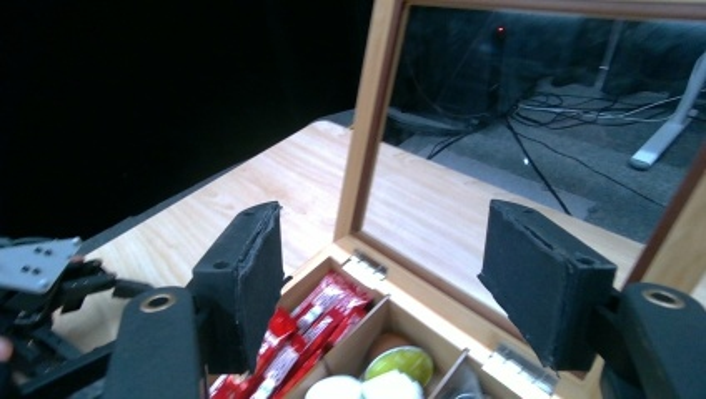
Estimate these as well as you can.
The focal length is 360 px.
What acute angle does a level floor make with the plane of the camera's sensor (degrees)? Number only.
50
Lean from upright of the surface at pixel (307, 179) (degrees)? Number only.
90
